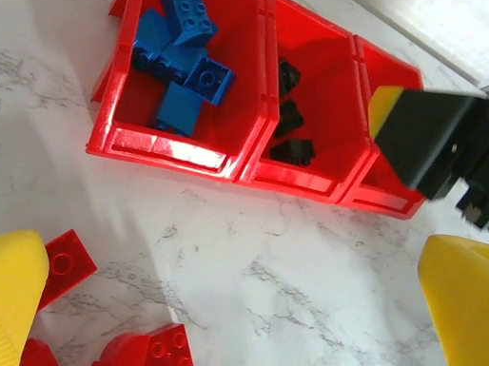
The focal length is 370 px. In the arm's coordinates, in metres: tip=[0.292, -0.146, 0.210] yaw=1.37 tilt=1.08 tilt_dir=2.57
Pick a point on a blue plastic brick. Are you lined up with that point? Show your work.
Blue plastic brick: at (190, 26)
Going straight down, the gripper lands at: (74, 284)
Error right in the image ≈ 0.048 m
Error up in the image ≈ 0.201 m
Image right, in the arm's axes = (cos(yaw), sin(yaw)) = (cos(1.37), sin(1.37)) = (0.199, 0.980)
Image up, in the arm's axes = (-sin(yaw), cos(yaw)) = (-0.980, 0.199)
Move = error right × image right + error up × image up = 0.048 × (0.199, 0.980) + 0.201 × (-0.980, 0.199) = (-0.187, 0.087) m
Goal = tip + move = (0.292, -0.146) + (-0.187, 0.087) = (0.105, -0.059) m
Length of the move = √((-0.187)² + 0.087²) = 0.206 m
Lined up (within 0.02 m)? 0.206 ≥ 0.02, so no
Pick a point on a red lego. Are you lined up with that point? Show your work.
Red lego: at (72, 265)
Going straight down, the gripper lands at: (74, 284)
Error right in the image ≈ -0.002 m
Error up in the image ≈ 0.011 m
Image right, in the arm's axes = (cos(yaw), sin(yaw)) = (cos(1.37), sin(1.37)) = (0.199, 0.980)
Image up, in the arm's axes = (-sin(yaw), cos(yaw)) = (-0.980, 0.199)
Move = error right × image right + error up × image up = -0.002 × (0.199, 0.980) + 0.011 × (-0.980, 0.199) = (-0.011, 0.000) m
Goal = tip + move = (0.292, -0.146) + (-0.011, 0.000) = (0.281, -0.146) m
Length of the move = √((-0.011)² + 0.000²) = 0.011 m
Lined up (within 0.02 m)? 0.011 < 0.02, so yes
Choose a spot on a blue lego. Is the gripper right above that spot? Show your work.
Blue lego: at (178, 113)
Going straight down, the gripper lands at: (74, 284)
Error right in the image ≈ 0.055 m
Error up in the image ≈ 0.131 m
Image right, in the arm's axes = (cos(yaw), sin(yaw)) = (cos(1.37), sin(1.37)) = (0.199, 0.980)
Image up, in the arm's axes = (-sin(yaw), cos(yaw)) = (-0.980, 0.199)
Move = error right × image right + error up × image up = 0.055 × (0.199, 0.980) + 0.131 × (-0.980, 0.199) = (-0.117, 0.080) m
Goal = tip + move = (0.292, -0.146) + (-0.117, 0.080) = (0.175, -0.066) m
Length of the move = √((-0.117)² + 0.080²) = 0.142 m
Lined up (within 0.02 m)? 0.142 ≥ 0.02, so no
